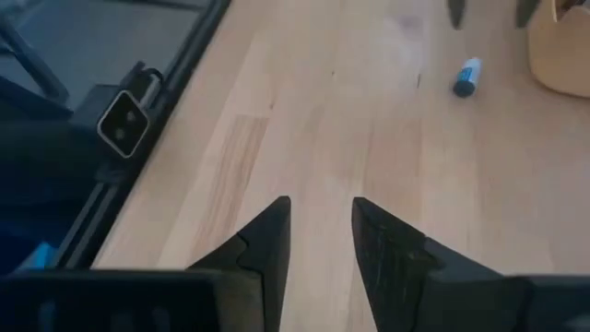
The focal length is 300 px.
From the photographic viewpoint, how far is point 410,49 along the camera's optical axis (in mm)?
323

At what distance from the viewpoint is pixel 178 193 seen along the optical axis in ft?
0.792

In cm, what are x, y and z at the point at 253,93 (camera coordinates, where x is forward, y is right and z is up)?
(29.4, -4.0, 7.1)

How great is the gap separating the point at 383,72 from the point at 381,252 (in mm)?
266

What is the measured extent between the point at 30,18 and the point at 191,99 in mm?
2010

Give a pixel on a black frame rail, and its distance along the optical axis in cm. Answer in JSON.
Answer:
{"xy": [178, 90], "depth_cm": 29.9}

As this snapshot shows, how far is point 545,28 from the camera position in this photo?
0.904 ft

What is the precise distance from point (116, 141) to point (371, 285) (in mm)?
217

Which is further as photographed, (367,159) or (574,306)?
(367,159)

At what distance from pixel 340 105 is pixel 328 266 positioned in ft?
0.489

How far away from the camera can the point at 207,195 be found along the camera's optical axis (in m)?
0.240

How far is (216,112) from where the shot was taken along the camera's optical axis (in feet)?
0.929

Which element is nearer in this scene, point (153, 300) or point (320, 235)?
point (153, 300)

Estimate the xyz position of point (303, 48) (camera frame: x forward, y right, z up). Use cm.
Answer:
(32.6, 1.0, 12.7)

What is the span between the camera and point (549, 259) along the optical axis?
0.699ft

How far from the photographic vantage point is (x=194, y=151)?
0.262m

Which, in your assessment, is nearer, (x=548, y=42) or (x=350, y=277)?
(x=350, y=277)

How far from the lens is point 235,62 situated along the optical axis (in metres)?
0.317
